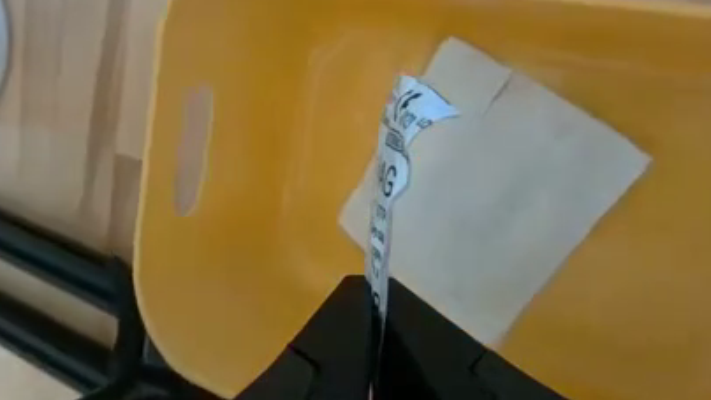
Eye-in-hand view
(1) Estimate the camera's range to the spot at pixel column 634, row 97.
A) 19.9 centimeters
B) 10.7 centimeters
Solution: A) 19.9 centimeters
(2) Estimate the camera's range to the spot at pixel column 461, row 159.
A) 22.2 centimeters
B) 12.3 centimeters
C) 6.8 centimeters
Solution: A) 22.2 centimeters
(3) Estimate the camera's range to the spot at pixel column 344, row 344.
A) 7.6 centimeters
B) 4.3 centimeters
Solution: A) 7.6 centimeters
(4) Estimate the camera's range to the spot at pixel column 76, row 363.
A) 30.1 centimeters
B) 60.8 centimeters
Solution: A) 30.1 centimeters
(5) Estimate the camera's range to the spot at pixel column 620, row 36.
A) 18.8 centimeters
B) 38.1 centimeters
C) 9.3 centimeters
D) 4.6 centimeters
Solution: A) 18.8 centimeters
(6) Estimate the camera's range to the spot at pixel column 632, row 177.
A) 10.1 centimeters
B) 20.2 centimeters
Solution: B) 20.2 centimeters
